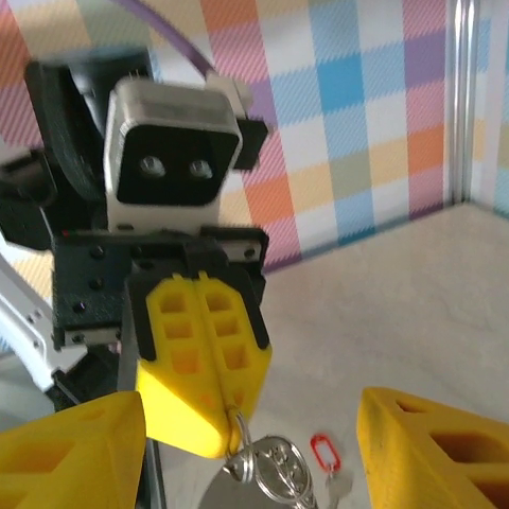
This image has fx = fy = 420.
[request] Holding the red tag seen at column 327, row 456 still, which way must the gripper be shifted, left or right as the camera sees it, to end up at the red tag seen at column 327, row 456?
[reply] Right.
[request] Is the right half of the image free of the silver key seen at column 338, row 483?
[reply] No.
